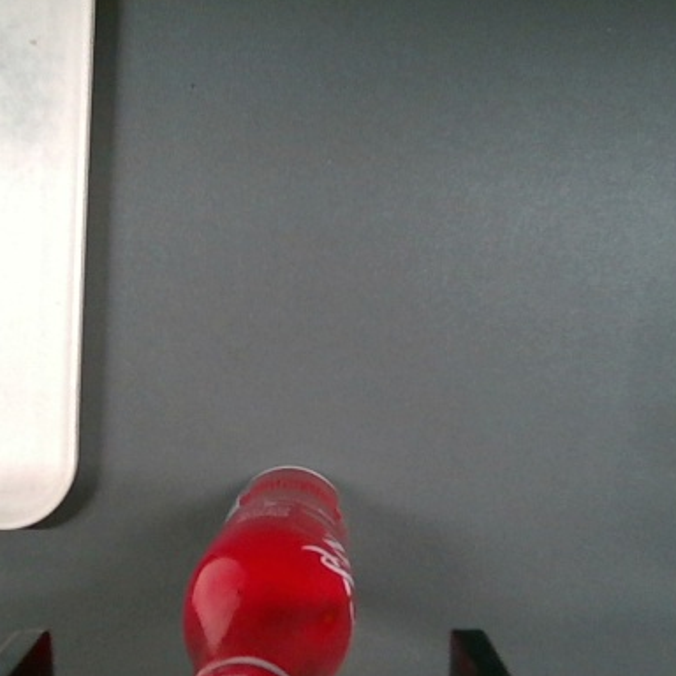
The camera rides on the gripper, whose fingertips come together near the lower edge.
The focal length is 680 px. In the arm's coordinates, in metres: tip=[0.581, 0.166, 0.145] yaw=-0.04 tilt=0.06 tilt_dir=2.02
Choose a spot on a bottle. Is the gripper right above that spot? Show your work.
Bottle: pixel (268, 602)
Spot straight below the gripper: (243, 643)
Gap right in the image ≈ 0.005 m
Gap up in the image ≈ 0.002 m
Image right, in the arm's axes = (cos(yaw), sin(yaw)) = (cos(-0.04), sin(-0.04)) = (0.999, -0.040)
Image up, in the arm's axes = (-sin(yaw), cos(yaw)) = (0.040, 0.999)
Move = gap right × image right + gap up × image up = 0.005 × (0.999, -0.040) + 0.002 × (0.040, 0.999) = (0.005, 0.002) m
New position = tip + move = (0.581, 0.166) + (0.005, 0.002) = (0.586, 0.168) m
Distance to move = √(0.005² + 0.002²) = 0.005 m
Lined up (within 0.02 m)? 0.005 < 0.02, so yes
